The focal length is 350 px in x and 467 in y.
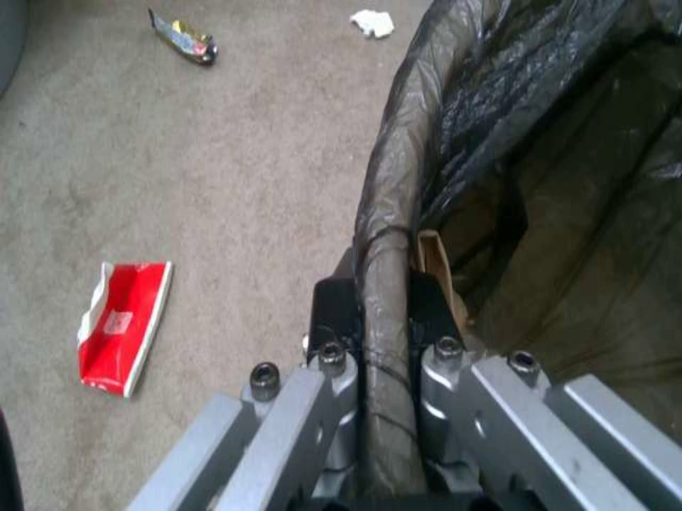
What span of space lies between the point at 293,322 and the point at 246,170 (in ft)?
0.836

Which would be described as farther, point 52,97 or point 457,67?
point 52,97

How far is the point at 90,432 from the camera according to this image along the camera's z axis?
431 mm

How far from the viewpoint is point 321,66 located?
79.0 centimetres

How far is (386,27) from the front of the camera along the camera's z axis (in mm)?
866

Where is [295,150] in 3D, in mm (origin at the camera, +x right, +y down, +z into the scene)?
(-84, -160, 659)

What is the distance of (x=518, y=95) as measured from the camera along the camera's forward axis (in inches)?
6.05

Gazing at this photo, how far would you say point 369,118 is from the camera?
0.705m

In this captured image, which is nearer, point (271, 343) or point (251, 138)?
point (271, 343)

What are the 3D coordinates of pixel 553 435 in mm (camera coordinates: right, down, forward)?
(42, 25, 69)

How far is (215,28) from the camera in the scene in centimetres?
85.0

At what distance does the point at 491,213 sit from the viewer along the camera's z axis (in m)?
0.218

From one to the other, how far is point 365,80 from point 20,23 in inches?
30.12

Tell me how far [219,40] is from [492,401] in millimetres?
914

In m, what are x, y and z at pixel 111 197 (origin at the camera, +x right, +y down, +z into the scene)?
(-0.389, -0.085, 0.593)

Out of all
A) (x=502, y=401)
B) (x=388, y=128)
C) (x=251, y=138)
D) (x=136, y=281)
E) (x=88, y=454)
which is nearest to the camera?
(x=502, y=401)

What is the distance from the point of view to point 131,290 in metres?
0.498

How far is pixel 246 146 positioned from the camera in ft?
2.169

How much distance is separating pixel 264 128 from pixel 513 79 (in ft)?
1.955

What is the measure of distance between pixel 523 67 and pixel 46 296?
630mm

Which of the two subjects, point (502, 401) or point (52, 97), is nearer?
point (502, 401)

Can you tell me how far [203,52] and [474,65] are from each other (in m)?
0.763

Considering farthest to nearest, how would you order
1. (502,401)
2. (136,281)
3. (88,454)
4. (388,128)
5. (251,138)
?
(251,138) > (136,281) > (88,454) > (388,128) > (502,401)
